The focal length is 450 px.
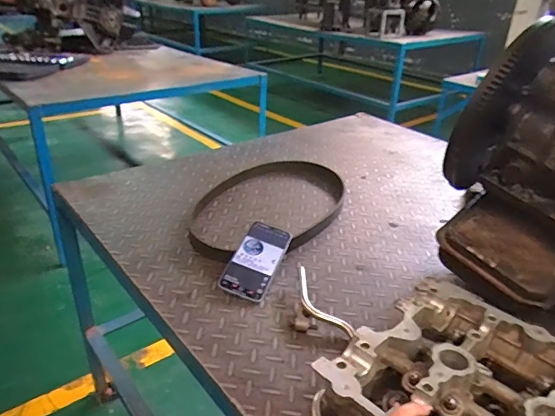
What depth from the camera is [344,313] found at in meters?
0.683

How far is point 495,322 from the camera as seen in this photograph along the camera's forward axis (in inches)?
19.82

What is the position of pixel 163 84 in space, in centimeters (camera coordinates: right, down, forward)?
(-40.8, -44.3, 159.7)

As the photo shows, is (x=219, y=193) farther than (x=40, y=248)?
No

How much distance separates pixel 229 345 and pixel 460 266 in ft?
1.295

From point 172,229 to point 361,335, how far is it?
1.558 ft

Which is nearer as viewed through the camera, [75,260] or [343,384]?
[343,384]

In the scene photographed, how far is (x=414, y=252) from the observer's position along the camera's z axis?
82.3 cm

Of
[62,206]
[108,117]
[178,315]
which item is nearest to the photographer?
[178,315]

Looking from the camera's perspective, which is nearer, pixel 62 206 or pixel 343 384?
pixel 343 384

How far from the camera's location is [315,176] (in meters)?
1.072

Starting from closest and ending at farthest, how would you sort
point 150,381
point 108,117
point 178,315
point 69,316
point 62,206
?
point 178,315
point 62,206
point 150,381
point 69,316
point 108,117

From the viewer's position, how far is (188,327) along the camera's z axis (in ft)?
2.080

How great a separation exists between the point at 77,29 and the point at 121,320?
938 mm

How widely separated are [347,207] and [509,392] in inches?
21.24

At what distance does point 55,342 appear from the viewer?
140.1 cm

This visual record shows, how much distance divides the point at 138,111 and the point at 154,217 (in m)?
1.844

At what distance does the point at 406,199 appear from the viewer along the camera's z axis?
975 mm

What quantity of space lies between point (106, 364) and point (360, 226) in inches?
27.53

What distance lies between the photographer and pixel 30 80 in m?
1.464

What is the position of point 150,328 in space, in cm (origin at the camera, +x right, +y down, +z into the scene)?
(-35.9, 34.4, 126.6)

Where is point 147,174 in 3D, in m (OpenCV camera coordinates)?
(-0.293, -0.076, 1.002)

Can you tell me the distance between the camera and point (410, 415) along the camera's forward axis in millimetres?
379
